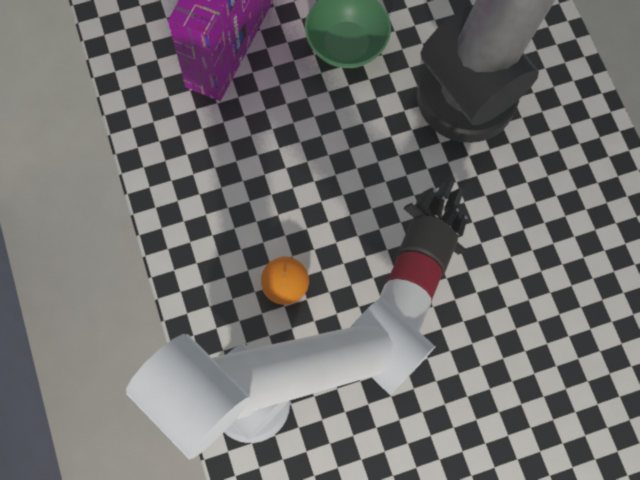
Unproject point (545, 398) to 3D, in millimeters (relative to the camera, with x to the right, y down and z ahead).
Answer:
(279, 196, 1102)

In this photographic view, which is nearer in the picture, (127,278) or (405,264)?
(405,264)

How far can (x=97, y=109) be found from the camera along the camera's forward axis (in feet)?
6.80

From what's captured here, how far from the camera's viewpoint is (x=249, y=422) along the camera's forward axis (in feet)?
3.12

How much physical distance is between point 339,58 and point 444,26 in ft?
0.61

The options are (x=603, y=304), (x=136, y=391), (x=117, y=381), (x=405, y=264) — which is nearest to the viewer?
(x=136, y=391)

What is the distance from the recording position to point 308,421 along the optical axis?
3.571ft

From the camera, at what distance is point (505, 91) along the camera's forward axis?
109.5 cm

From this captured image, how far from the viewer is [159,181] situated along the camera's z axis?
3.871ft

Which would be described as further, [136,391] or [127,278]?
[127,278]

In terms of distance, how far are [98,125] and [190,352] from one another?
55.84 inches

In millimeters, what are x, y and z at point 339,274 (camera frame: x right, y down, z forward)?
(25, 44, 1146)

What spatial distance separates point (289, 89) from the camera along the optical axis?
48.20 inches

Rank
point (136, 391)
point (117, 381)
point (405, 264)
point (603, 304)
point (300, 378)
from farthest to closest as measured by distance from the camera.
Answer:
point (117, 381) → point (603, 304) → point (405, 264) → point (300, 378) → point (136, 391)

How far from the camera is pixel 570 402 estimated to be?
110.1 cm

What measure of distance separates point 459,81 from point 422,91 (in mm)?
95

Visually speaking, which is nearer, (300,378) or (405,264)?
(300,378)

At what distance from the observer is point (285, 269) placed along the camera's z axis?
108.9 cm

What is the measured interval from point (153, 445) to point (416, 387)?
90.8 centimetres

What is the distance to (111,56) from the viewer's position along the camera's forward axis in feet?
4.05

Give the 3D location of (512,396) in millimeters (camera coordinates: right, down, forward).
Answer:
(239, 194, 1102)

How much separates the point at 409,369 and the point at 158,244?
15.77 inches

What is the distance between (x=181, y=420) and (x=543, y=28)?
81.8cm
